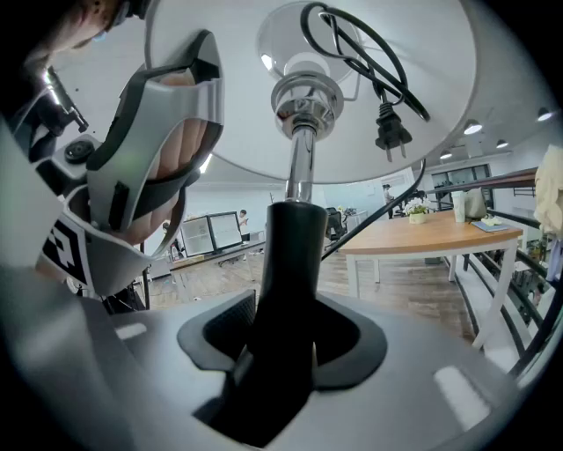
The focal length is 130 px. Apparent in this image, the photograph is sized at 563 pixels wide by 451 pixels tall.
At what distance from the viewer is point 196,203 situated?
12.874ft

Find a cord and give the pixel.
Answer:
(353, 45)

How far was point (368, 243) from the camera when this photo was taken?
667mm

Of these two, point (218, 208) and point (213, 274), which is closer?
point (213, 274)

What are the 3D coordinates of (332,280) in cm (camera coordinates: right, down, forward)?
(69.9, 78.0, 173.2)

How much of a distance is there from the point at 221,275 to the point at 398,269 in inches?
130.32

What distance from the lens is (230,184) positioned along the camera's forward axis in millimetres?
4404

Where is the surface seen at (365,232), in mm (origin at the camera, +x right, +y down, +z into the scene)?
(636, 60, 923)

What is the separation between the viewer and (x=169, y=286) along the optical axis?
231.8 cm

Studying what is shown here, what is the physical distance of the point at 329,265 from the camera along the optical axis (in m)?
2.253

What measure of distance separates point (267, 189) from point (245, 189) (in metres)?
0.823

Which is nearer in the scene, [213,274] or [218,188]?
[213,274]

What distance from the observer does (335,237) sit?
9.523 feet

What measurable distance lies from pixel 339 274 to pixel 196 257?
6.192 ft

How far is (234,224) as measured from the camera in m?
1.611

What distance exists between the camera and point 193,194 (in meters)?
3.883

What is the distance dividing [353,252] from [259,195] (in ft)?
14.769

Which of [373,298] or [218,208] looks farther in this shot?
[218,208]
